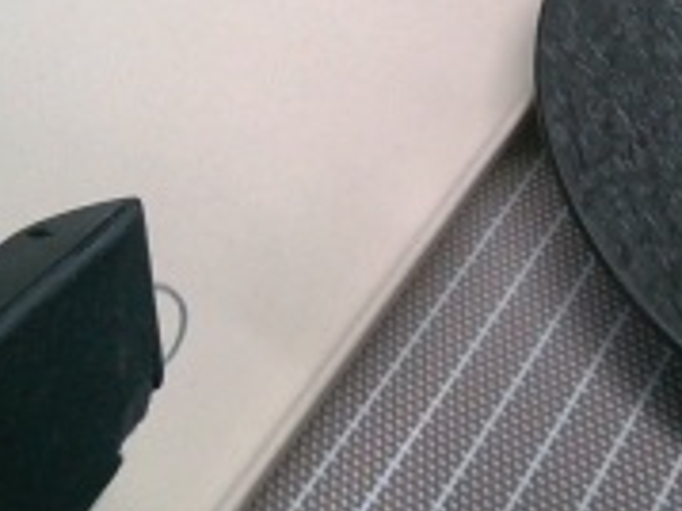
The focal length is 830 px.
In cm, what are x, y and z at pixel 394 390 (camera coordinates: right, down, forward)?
(1.3, 3.0, 18.8)

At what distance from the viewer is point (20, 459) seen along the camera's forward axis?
7.5 centimetres

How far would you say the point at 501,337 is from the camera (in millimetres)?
188

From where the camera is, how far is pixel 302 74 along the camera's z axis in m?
0.234

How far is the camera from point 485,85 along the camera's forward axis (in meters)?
0.218

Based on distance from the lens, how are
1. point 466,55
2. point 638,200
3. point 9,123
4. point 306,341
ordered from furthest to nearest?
point 9,123 → point 466,55 → point 306,341 → point 638,200

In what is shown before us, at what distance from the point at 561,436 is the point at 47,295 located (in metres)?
0.126

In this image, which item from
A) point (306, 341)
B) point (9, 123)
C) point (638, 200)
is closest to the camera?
point (638, 200)

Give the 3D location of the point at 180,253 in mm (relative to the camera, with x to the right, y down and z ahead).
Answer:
(-38, -1, 216)

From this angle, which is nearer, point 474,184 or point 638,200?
point 638,200

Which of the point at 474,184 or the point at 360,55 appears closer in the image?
the point at 474,184

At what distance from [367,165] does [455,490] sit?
8.4cm

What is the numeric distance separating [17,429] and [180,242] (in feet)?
0.476

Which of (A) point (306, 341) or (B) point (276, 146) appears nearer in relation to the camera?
(A) point (306, 341)

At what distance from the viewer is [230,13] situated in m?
0.249

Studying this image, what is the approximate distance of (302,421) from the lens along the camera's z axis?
0.587ft

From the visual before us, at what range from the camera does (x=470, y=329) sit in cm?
19.0

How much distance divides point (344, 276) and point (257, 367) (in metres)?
0.029

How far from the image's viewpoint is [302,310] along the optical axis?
7.94 inches

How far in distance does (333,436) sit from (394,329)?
2.7 cm

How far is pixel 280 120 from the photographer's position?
22.8cm

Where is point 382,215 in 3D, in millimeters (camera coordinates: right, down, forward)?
(11, -10, 208)

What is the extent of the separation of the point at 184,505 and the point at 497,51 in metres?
0.137
